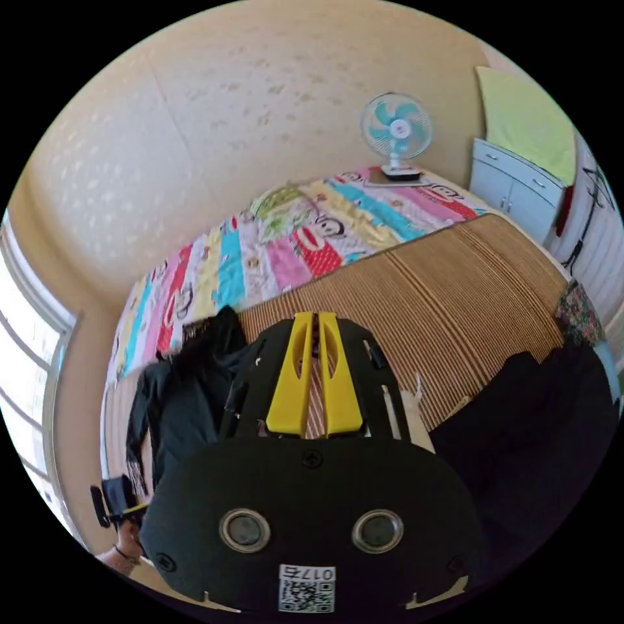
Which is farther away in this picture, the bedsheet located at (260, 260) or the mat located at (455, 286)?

The bedsheet.

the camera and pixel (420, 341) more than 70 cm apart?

No.

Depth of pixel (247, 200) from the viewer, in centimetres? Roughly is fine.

110 cm.

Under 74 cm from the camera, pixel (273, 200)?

No.

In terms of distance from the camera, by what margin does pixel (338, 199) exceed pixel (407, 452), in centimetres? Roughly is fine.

83 cm.

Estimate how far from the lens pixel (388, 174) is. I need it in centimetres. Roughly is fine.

86 cm.

